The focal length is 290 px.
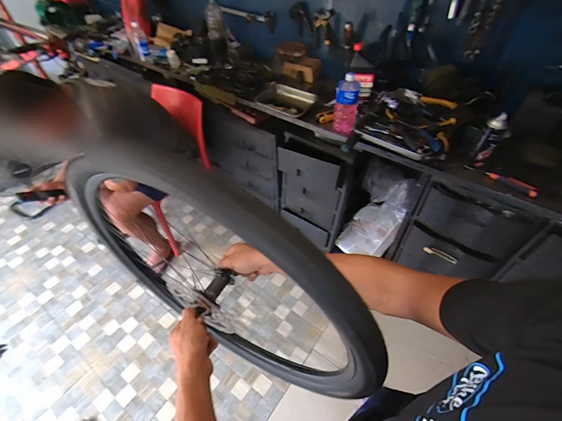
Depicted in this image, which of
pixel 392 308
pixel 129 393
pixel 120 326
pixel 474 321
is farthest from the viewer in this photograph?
pixel 120 326

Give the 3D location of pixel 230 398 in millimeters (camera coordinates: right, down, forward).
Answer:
(-227, 841, 1289)

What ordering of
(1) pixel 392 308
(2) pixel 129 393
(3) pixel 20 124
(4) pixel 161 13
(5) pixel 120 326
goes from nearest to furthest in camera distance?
(1) pixel 392 308
(3) pixel 20 124
(2) pixel 129 393
(5) pixel 120 326
(4) pixel 161 13

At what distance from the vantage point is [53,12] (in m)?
2.028

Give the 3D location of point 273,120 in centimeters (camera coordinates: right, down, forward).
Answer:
(-3.3, -41.9, 133.9)

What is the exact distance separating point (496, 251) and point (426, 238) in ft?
0.737

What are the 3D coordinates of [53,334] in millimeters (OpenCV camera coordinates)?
(-1174, 640, 1482)

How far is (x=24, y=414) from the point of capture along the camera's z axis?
1.273 meters

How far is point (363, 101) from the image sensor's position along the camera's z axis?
1.222 metres

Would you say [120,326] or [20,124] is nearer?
[20,124]

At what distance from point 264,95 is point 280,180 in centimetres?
42.1

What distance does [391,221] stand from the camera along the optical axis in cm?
146.0

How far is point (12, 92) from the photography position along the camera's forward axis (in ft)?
3.548

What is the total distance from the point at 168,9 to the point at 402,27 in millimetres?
1459

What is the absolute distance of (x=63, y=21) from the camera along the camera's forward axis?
6.920 feet

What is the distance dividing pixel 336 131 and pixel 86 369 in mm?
1610

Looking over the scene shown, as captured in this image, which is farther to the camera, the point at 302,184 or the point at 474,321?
the point at 302,184

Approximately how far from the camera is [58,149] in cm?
126.3

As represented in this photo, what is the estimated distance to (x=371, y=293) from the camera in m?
0.440

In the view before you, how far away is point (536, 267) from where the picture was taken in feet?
2.996

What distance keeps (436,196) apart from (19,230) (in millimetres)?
2572

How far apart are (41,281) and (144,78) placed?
137.8 centimetres

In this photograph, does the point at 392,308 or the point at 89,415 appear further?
the point at 89,415
